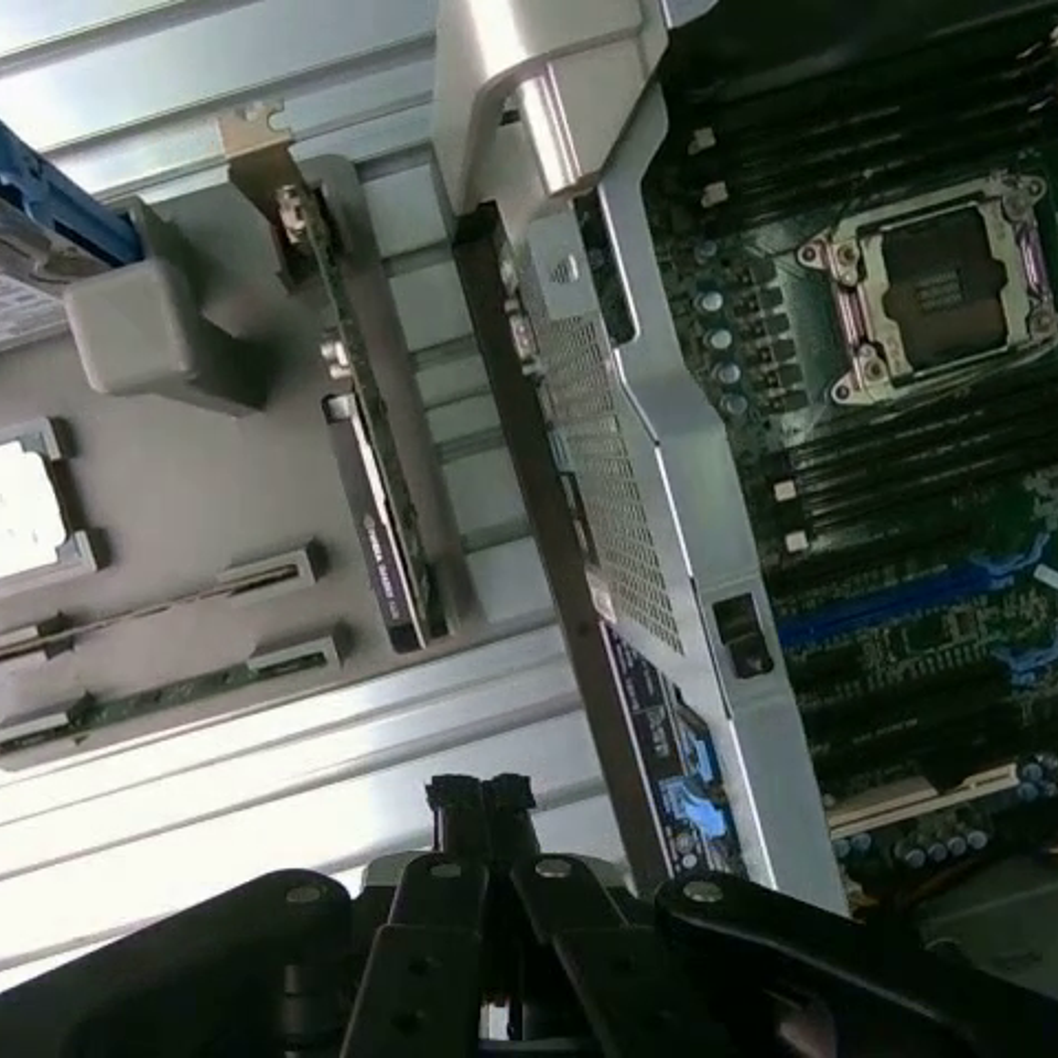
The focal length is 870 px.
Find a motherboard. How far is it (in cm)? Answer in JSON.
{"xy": [900, 241], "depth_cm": 34.0}
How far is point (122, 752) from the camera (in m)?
0.375
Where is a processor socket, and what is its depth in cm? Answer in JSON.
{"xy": [940, 287], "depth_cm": 34.3}
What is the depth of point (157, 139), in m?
0.351
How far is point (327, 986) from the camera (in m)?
0.097
